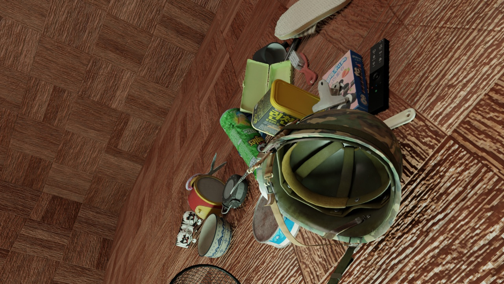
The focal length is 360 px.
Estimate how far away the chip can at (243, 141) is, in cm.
88.5
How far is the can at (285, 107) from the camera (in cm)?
77.5
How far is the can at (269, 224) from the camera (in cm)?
74.6
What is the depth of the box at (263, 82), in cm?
97.1
